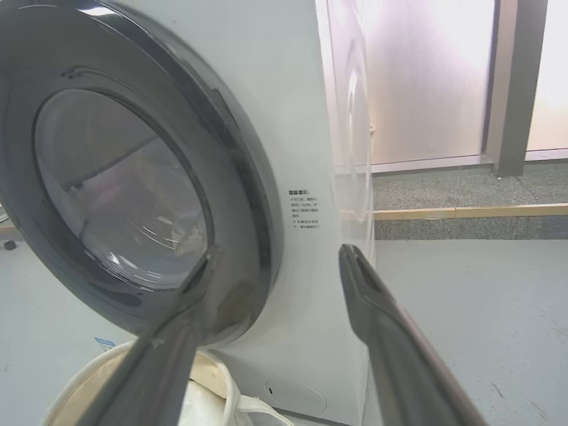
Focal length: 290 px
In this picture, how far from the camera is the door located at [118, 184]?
approximately 47.4cm
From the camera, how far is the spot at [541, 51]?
approximately 85.9cm
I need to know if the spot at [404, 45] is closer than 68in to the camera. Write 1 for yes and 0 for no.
1
